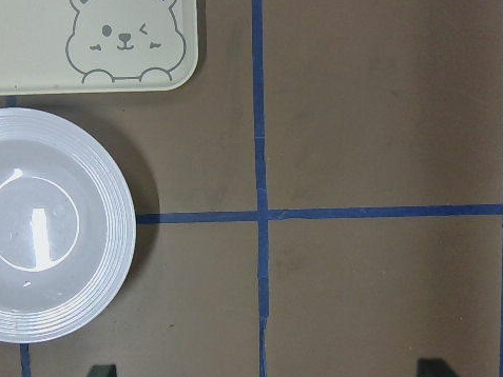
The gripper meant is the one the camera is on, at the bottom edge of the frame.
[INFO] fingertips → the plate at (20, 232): 39.3 cm
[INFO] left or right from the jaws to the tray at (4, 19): left
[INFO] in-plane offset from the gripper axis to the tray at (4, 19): 22.9 cm to the left, then 19.9 cm up
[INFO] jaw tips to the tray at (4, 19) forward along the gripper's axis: 33.0 cm
